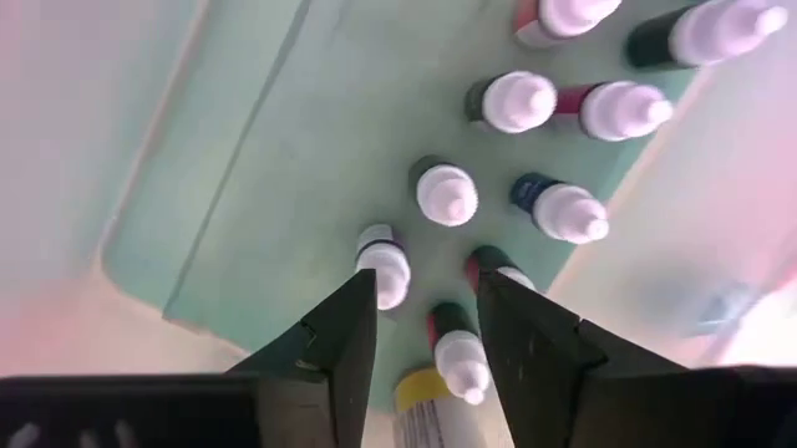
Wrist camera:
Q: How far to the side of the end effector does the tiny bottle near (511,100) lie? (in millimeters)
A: 22 right
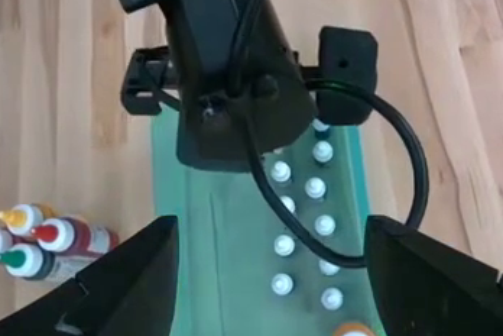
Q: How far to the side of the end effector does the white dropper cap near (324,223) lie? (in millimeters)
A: 64 right
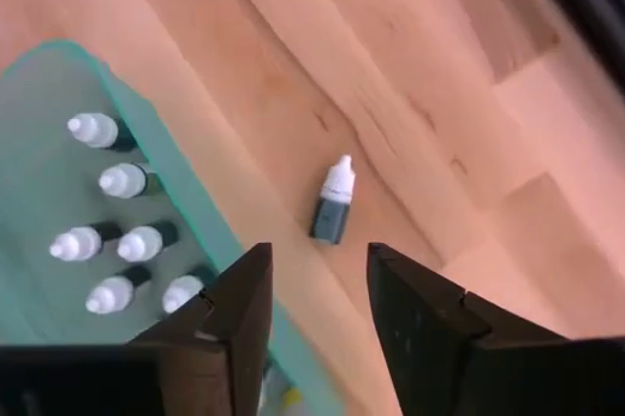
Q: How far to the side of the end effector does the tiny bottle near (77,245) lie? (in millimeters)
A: 119 left
